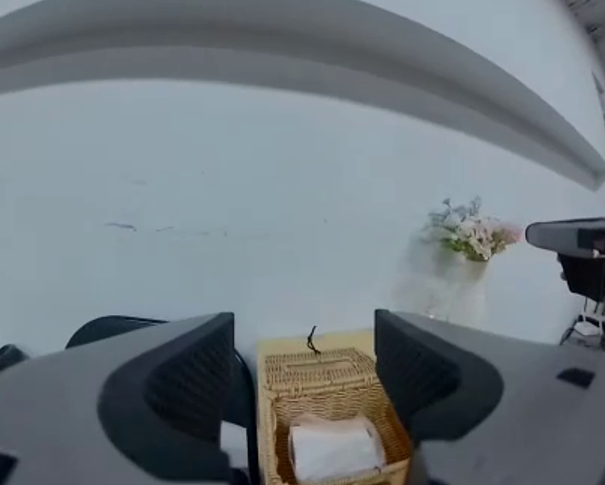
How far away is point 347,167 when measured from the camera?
0.507 meters

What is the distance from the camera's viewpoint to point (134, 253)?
17.26 inches

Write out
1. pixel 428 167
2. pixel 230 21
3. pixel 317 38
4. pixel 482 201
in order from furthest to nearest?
pixel 482 201
pixel 428 167
pixel 317 38
pixel 230 21

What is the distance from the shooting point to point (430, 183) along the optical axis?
0.562 meters

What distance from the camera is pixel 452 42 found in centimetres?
35.2

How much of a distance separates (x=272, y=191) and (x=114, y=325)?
0.456 metres

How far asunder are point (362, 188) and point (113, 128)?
0.607 m

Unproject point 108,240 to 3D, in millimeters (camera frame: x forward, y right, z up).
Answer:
(422, -433, -11)

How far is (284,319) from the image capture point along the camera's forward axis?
0.530 meters

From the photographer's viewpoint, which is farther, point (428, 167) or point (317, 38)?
point (428, 167)

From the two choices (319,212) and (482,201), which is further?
(482,201)

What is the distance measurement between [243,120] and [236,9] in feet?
0.856

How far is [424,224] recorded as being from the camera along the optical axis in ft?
1.887

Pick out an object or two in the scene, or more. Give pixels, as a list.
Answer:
- box (334,452)

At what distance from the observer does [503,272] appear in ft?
2.295

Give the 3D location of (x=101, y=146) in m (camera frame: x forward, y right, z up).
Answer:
(0.384, -0.461, 0.201)

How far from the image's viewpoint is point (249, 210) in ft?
1.568

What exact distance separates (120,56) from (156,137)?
0.260 meters
